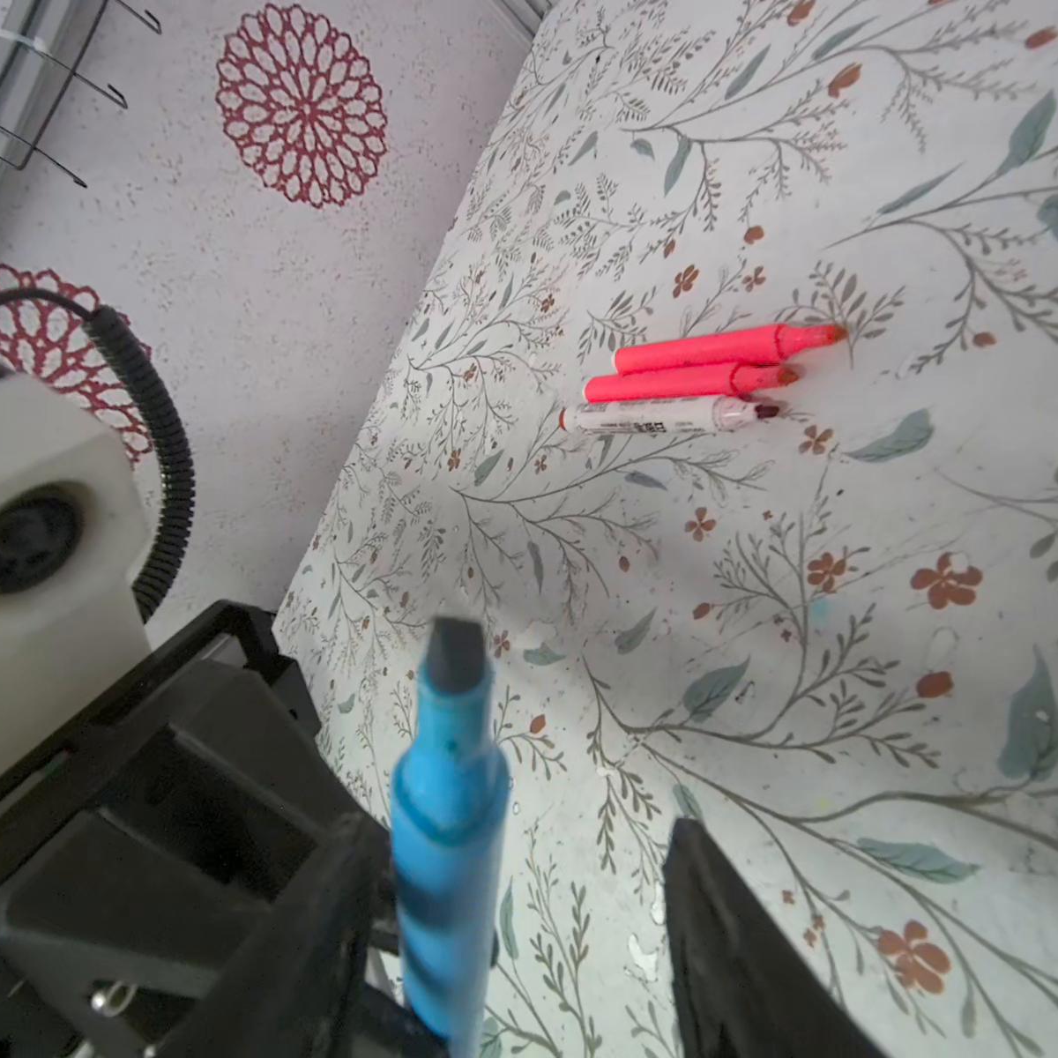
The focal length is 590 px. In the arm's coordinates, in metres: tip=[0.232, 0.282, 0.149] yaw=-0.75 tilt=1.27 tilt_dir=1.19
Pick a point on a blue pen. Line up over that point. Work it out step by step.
Blue pen: pixel (450, 787)
Where the gripper would land: (874, 904)
Gap right in the picture ≈ 0.021 m (as if seen from straight overhead; perspective puts the point's pixel left of the landing spot)
Gap up in the picture ≈ 0.001 m
Picture right, in the arm's axes = (cos(yaw), sin(yaw)) = (cos(-0.75), sin(-0.75)) = (0.732, -0.682)
Picture up, in the arm's axes = (-sin(yaw), cos(yaw)) = (0.682, 0.732)
Move = gap right × picture right + gap up × picture up = 0.021 × (0.732, -0.682) + 0.001 × (0.682, 0.732) = (0.016, -0.014) m
Goal = tip + move = (0.232, 0.282) + (0.016, -0.014) = (0.248, 0.268) m
Distance to move = √(0.016² + (-0.014)²) = 0.021 m
Lined up before the move (within 0.02 m)? 0.021 ≥ 0.02, so no
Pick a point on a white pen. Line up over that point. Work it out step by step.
White pen: pixel (692, 413)
Where the gripper would land: (874, 904)
Gap right in the picture ≈ -0.007 m
Gap up in the picture ≈ 0.171 m
Picture right, in the arm's axes = (cos(yaw), sin(yaw)) = (cos(-0.75), sin(-0.75)) = (0.732, -0.682)
Picture up, in the arm's axes = (-sin(yaw), cos(yaw)) = (0.682, 0.732)
Move = gap right × picture right + gap up × picture up = -0.007 × (0.732, -0.682) + 0.171 × (0.682, 0.732) = (0.111, 0.130) m
Goal = tip + move = (0.232, 0.282) + (0.111, 0.130) = (0.343, 0.412) m
Distance to move = √(0.111² + 0.130²) = 0.171 m
Lined up before the move (within 0.02 m)? 0.171 ≥ 0.02, so no
